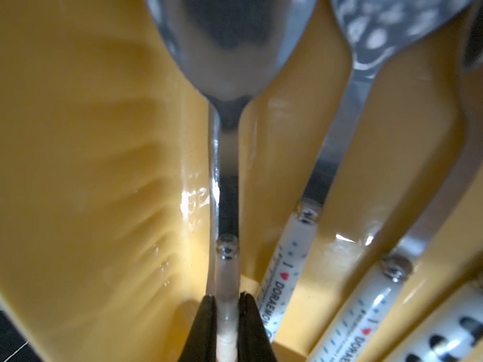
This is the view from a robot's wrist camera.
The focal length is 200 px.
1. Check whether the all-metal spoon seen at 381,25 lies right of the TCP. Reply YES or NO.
YES
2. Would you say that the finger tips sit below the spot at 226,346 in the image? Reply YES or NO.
NO
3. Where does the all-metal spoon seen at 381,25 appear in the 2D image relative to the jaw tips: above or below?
above
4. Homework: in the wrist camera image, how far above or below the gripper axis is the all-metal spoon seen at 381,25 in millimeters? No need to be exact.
up 98 mm
